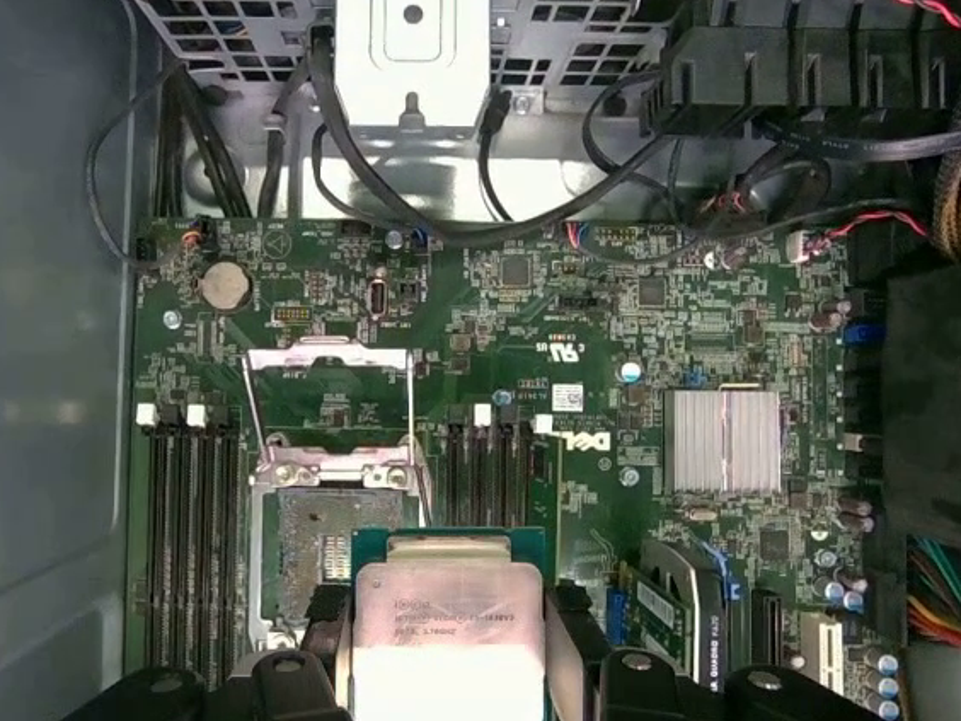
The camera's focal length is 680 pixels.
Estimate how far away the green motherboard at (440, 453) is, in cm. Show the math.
Real size ~ 29.9 cm
Opposite edges: (132, 450), (843, 459)
Size in pixels = sqrt((843 - 132)**2 + (459 - 450)**2) = 711 px
Depth = focal length * real size / size in pixels = 680 * 29.9 / 711 = 28.6 cm
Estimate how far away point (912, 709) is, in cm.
27.4
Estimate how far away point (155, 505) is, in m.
0.282
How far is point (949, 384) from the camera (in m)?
0.227
